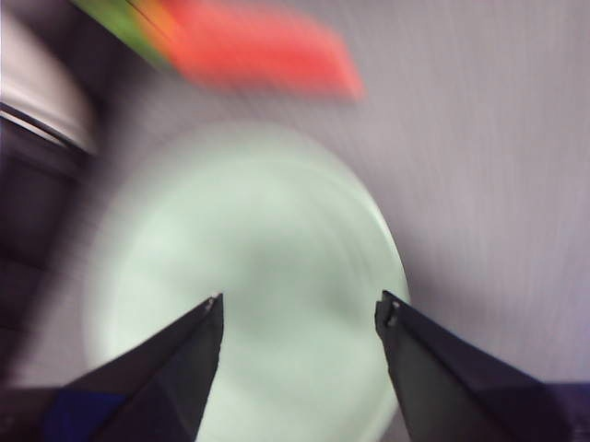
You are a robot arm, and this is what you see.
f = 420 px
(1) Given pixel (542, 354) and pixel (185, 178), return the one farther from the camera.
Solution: pixel (185, 178)
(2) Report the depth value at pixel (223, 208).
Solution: about 29.5 centimeters
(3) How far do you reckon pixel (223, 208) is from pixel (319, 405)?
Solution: about 14.3 centimeters
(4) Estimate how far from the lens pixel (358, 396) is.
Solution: about 23.4 centimeters
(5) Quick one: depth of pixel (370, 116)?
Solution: about 27.8 centimeters
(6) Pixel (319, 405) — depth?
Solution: about 24.3 centimeters
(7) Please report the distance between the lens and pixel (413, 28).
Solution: about 28.1 centimeters
